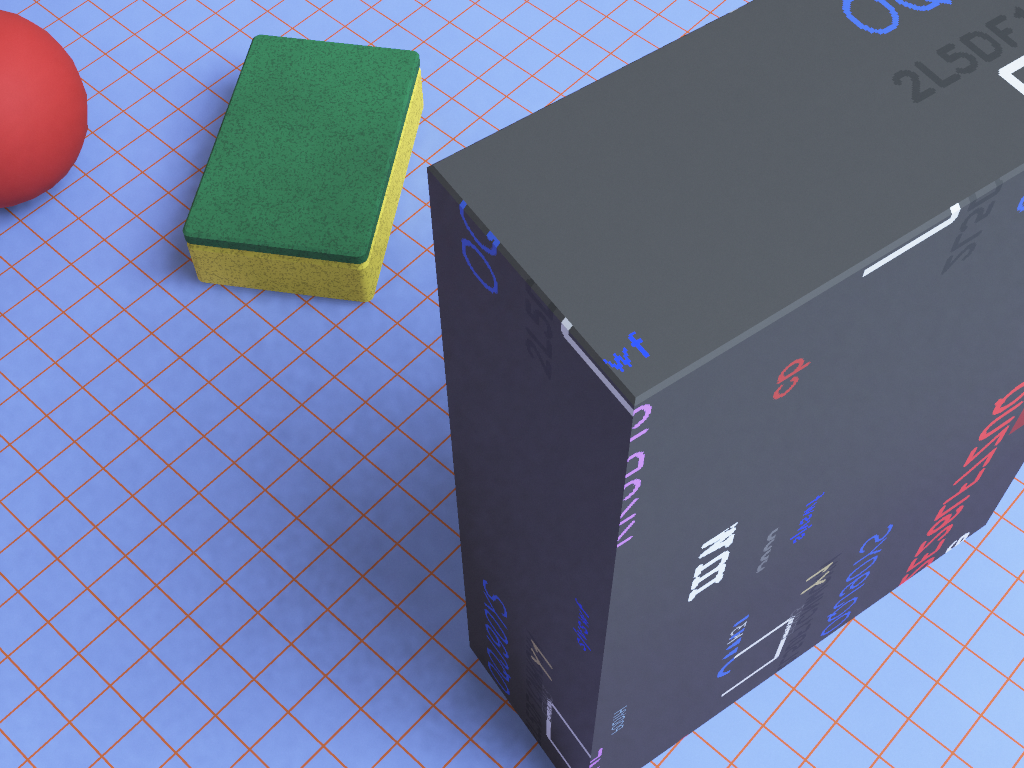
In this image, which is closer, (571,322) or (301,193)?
(571,322)

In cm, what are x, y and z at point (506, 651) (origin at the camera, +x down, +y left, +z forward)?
(7.3, 0.2, 37.6)

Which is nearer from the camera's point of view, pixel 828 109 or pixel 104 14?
pixel 828 109

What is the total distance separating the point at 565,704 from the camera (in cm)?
34.7

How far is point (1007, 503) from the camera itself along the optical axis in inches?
17.43

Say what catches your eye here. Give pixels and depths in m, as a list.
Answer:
- sponge [307, 169]: 0.484 m

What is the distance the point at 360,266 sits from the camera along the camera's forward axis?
470 mm

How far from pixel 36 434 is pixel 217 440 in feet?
0.199

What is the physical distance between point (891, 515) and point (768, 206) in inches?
5.94

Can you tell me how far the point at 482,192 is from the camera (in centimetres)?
23.3

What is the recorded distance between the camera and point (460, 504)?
33.7 centimetres

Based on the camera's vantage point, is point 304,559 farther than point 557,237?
Yes

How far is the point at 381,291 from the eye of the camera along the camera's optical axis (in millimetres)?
491

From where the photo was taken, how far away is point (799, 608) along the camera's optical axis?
37.0 cm

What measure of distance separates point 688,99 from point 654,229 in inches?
1.19

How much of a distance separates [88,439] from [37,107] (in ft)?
0.380

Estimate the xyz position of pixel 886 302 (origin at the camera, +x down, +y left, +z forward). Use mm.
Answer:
(-14, -66, 242)

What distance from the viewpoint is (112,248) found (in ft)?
1.648
